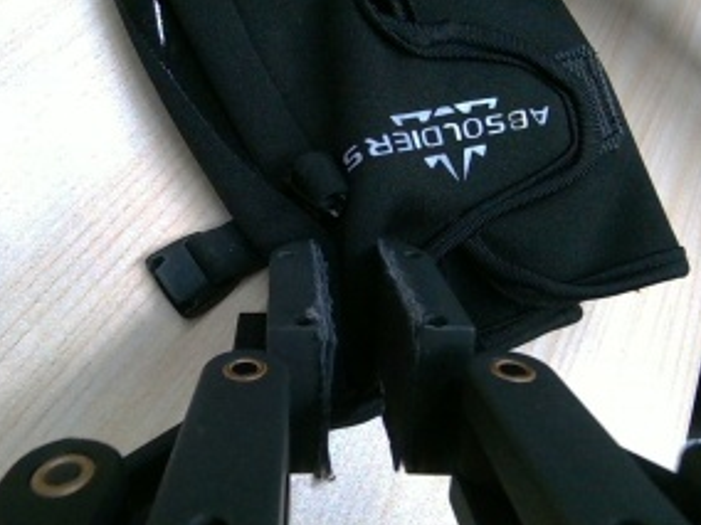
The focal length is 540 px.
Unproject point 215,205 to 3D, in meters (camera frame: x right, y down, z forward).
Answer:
(-0.025, -0.011, 0.098)

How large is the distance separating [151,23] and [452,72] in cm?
6.4

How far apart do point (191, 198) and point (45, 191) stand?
0.090 feet

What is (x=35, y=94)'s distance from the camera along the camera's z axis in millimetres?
100

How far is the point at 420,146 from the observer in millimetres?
110

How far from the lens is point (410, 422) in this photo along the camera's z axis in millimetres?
78

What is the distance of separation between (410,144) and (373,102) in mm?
11

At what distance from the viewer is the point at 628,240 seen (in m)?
0.13

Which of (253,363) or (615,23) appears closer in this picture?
(253,363)

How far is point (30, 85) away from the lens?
0.328 ft

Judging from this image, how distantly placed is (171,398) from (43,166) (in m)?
0.05

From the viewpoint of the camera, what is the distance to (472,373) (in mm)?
72

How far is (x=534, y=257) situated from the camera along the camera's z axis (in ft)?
0.39

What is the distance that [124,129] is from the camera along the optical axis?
0.351 ft

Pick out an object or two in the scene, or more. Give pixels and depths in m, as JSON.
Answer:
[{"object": "glove", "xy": [467, 77], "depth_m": 0.120}]

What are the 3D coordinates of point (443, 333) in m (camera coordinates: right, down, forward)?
(0.012, 0.010, 0.074)

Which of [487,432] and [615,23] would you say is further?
[615,23]

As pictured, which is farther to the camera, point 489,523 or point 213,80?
point 213,80
